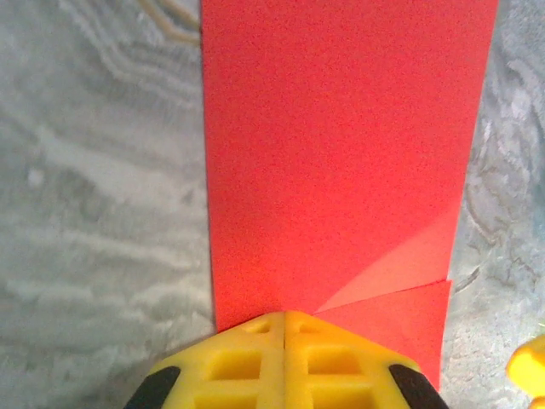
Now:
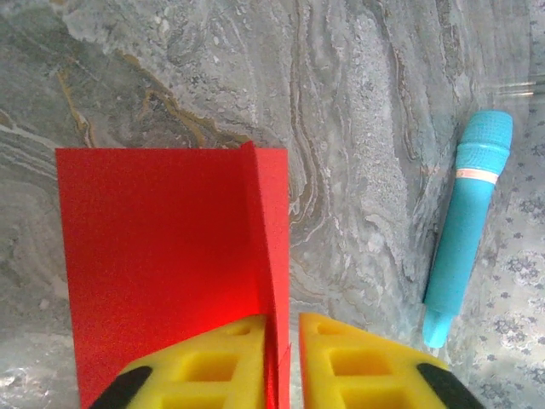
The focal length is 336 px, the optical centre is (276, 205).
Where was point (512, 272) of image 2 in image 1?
out of view
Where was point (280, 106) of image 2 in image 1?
out of view
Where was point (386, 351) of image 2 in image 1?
on the gripper
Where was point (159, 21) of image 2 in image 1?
out of view
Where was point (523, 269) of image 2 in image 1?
out of view
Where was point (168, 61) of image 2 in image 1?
out of view
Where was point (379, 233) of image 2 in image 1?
[525, 91]
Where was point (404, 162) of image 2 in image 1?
out of view
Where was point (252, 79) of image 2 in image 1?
out of view
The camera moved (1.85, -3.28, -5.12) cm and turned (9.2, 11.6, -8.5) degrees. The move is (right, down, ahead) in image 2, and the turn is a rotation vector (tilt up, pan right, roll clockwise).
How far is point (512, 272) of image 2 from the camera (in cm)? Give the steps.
Match in image 1: out of view, so can't triangulate
Depth by eye ≈ 60.9 cm
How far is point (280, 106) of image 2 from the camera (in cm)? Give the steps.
Match in image 1: out of view, so can't triangulate
Depth by eye ≈ 15.7 cm
